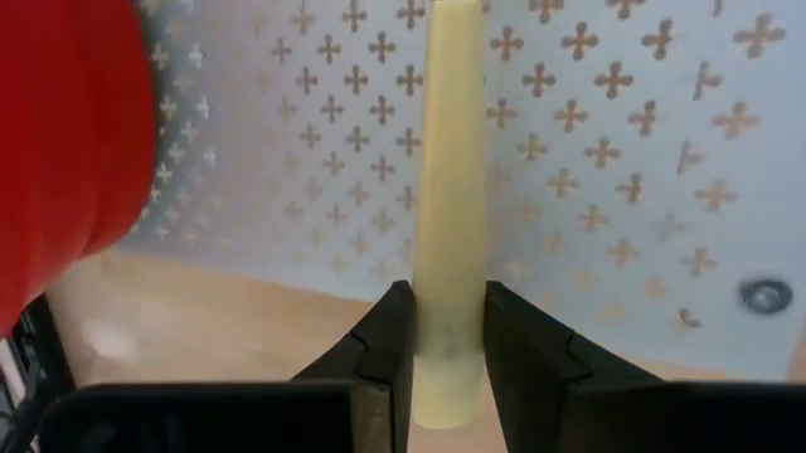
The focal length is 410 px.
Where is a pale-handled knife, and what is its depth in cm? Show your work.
Pixel: (450, 189)
Opposite edges: (417, 215), (485, 215)
Apparent size = 485 − 417 = 68 px
Real size ≈ 1.6 cm
Distance from the camera = focal length × real size ÷ apparent size = 410 × 1.6 ÷ 68 = 9.6 cm
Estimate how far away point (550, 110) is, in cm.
9.6
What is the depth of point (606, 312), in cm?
10.5
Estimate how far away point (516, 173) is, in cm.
10.3
